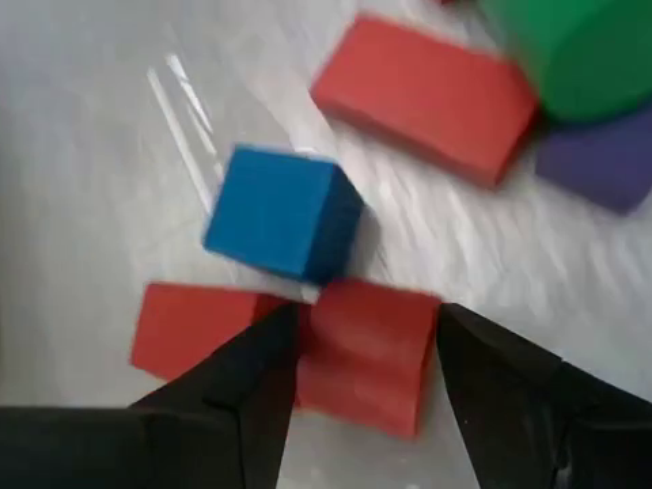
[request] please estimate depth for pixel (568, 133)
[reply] 10.8 cm.
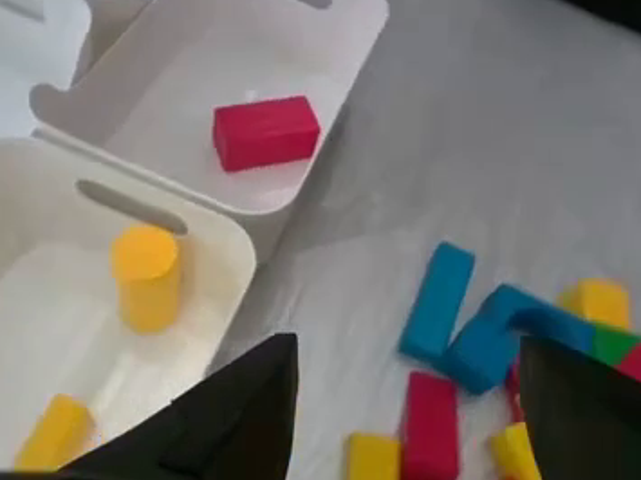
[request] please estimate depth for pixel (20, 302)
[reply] 30.9 cm.
